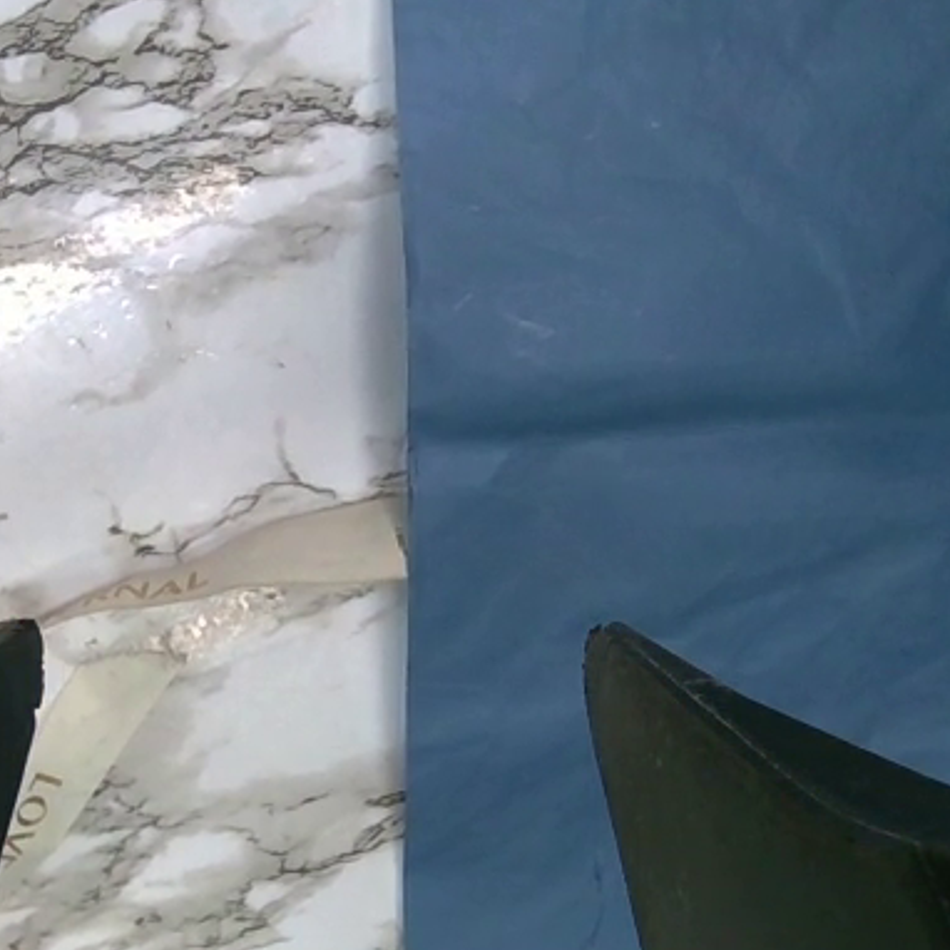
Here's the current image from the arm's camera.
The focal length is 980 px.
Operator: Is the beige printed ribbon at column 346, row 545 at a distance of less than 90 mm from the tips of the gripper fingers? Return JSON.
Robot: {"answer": false}
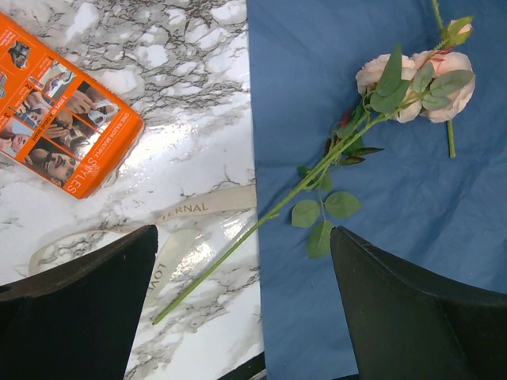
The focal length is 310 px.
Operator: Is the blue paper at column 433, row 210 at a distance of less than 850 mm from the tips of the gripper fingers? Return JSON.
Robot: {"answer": true}
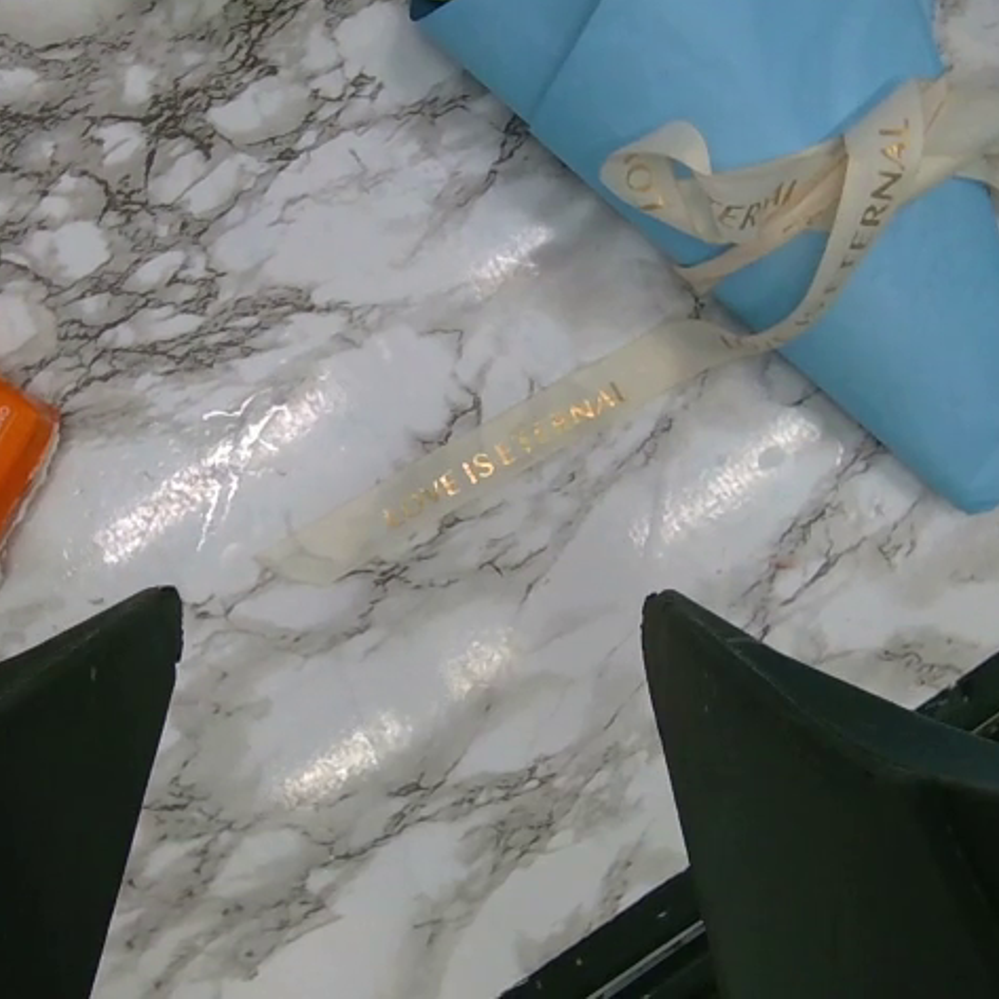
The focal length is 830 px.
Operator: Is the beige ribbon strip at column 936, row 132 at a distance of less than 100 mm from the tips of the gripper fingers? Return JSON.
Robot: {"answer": false}
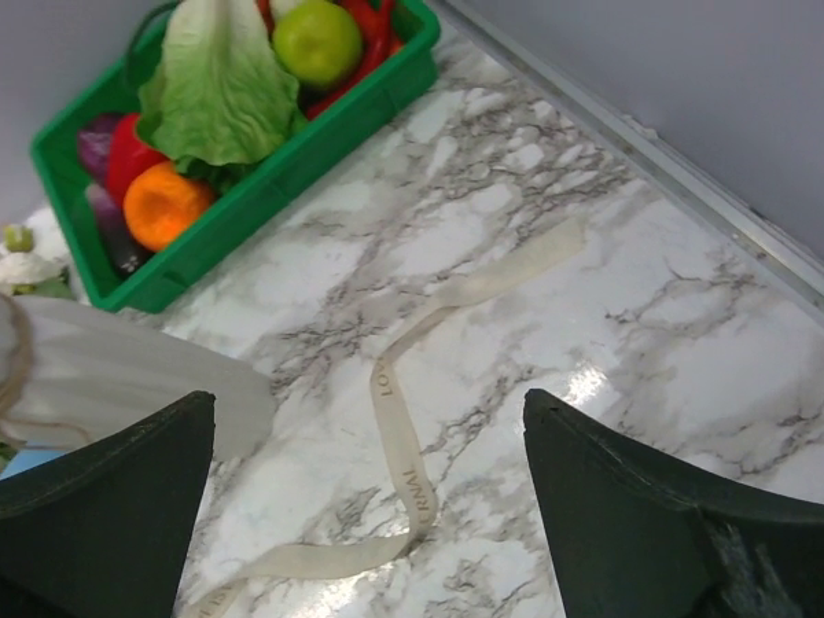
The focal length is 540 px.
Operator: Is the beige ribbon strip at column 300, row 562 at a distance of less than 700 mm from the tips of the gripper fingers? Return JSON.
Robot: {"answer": true}
